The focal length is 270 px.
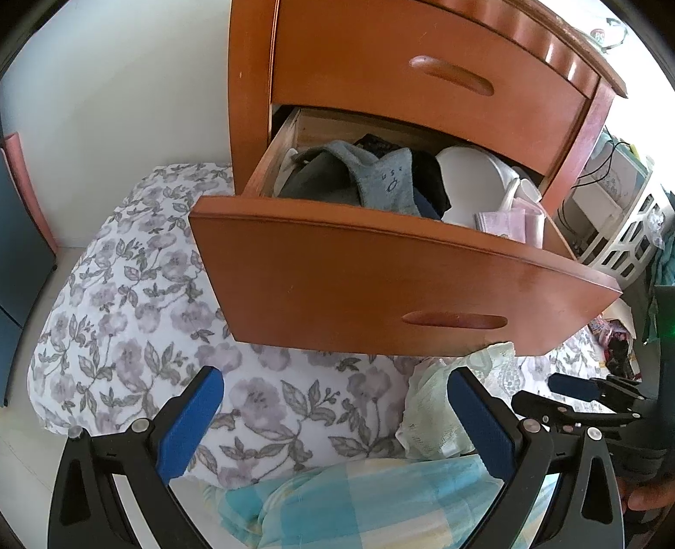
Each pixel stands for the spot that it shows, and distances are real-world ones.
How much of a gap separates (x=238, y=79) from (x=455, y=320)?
312 millimetres

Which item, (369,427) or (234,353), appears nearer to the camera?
(369,427)

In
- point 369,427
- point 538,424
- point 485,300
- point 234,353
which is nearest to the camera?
point 538,424

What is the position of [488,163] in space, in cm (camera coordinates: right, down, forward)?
(20.2, -15.3, 29.3)

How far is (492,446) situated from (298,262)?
0.419 ft

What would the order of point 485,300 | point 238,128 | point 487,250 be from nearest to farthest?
point 487,250
point 485,300
point 238,128

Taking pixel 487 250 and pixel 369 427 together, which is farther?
pixel 369 427

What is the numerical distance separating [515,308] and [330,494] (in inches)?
8.51

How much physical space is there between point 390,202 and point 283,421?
281 millimetres

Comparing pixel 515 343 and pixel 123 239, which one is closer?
pixel 515 343

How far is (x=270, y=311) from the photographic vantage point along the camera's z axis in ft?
0.610

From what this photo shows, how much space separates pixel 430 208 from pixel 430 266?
137mm

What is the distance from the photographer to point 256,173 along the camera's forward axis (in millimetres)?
201

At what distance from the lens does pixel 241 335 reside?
21.9cm

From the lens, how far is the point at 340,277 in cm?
15.6

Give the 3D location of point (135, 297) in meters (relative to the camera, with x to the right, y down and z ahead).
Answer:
(-0.352, 0.033, 0.363)

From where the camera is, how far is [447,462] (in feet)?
0.599

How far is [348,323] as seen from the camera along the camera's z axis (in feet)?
0.642

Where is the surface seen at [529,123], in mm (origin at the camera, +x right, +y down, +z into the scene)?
(237, -193, 225)

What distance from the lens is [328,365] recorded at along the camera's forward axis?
35.2 centimetres

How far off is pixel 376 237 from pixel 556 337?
10.48 inches

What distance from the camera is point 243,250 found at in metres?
0.139

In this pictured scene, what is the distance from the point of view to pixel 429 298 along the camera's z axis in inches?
6.72
